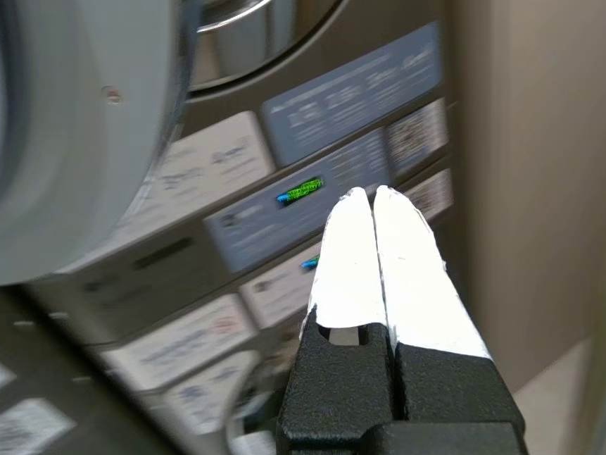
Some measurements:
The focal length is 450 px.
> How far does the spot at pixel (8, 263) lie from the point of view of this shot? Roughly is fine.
33 cm.
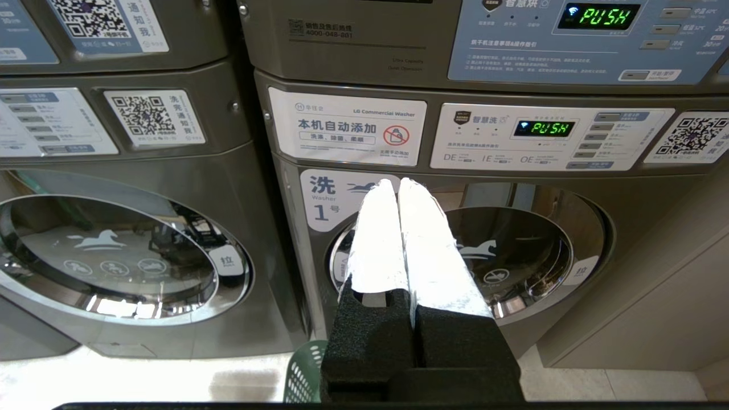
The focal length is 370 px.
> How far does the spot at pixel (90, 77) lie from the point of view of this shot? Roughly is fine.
44 cm.
